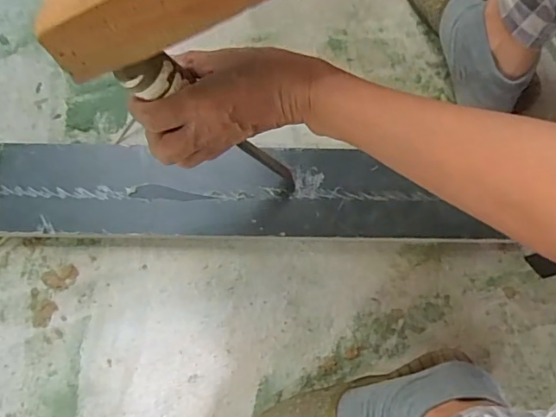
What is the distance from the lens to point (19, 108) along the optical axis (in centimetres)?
56.7

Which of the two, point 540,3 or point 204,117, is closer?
point 204,117

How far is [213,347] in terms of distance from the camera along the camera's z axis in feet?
1.636

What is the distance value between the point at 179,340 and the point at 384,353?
19.8 centimetres

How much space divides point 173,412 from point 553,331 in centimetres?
37.3

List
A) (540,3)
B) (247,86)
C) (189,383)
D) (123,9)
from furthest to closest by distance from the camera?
(189,383) → (540,3) → (247,86) → (123,9)

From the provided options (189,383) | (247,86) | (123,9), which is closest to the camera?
(123,9)

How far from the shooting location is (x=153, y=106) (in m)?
0.342

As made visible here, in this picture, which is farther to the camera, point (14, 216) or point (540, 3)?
point (14, 216)

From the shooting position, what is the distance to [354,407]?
0.408 m

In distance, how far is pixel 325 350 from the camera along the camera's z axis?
49.6cm

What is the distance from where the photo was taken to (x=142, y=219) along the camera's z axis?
20.14 inches

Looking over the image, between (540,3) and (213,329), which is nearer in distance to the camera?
(540,3)

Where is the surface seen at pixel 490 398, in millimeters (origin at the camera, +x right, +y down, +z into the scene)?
(152, 135, 365)

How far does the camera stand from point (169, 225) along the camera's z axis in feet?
1.676

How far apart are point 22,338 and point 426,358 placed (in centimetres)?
38.4

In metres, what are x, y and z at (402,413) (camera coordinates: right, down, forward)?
(0.088, 0.145, 0.363)

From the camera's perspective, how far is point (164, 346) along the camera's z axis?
1.634 feet

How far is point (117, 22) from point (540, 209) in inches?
9.52

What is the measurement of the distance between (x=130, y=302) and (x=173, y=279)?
0.154ft

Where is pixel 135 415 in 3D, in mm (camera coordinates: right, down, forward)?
(-132, 192, 482)

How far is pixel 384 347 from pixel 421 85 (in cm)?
29.1

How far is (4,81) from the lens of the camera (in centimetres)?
57.8
